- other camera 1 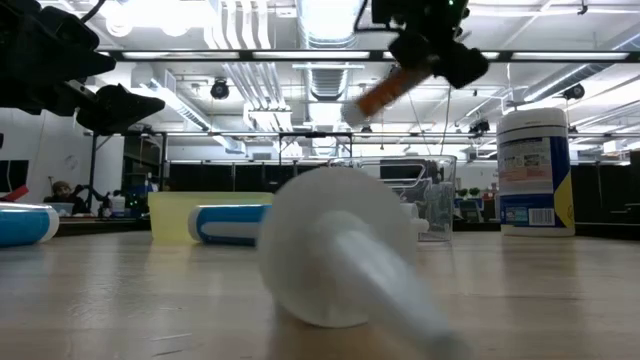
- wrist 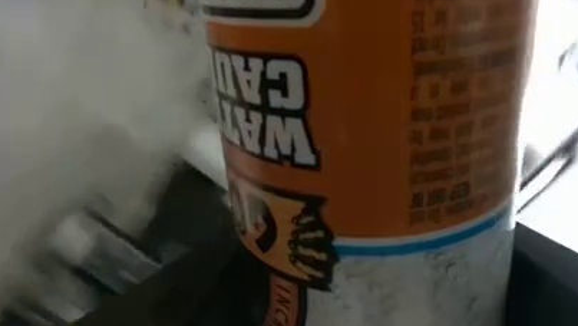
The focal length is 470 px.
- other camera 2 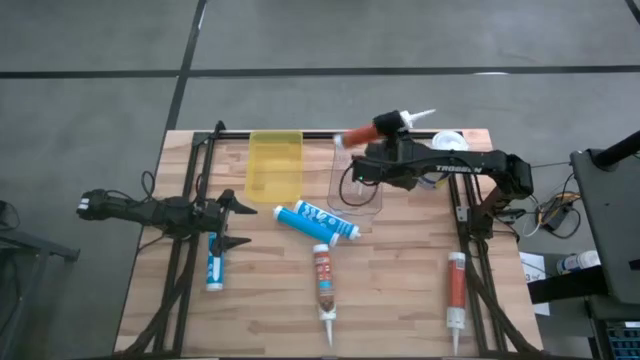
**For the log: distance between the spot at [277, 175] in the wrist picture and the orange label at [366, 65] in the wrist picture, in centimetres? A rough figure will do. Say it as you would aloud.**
Two centimetres.

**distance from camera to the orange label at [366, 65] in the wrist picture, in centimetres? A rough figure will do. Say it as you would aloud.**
Five centimetres.

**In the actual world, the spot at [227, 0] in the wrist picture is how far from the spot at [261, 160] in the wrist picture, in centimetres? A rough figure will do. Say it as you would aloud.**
Two centimetres.

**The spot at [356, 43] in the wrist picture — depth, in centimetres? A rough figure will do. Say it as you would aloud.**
Five centimetres.

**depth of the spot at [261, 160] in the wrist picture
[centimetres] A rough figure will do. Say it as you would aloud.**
Seven centimetres.

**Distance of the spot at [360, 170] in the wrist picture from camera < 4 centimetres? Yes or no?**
No.

